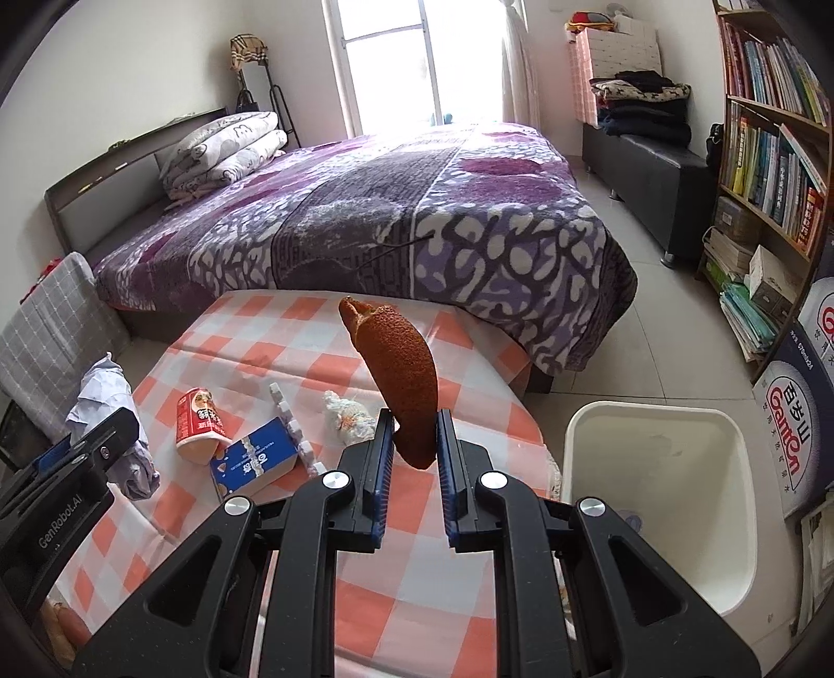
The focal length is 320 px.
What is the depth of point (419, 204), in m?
0.470
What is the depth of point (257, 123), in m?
1.376
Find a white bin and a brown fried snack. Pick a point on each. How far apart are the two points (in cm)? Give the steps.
White bin: at (670, 467), depth ~ 29.1 cm
Brown fried snack: at (395, 351), depth ~ 11.8 cm
Offset across the image ~ 36.7 cm
Depth offset = 29.1 - 11.8 = 17.3 cm
Total distance = sqrt(offset across the image**2 + depth offset**2) = sqrt(36.7**2 + 17.3**2) = 40.6 cm
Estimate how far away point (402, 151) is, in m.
0.896
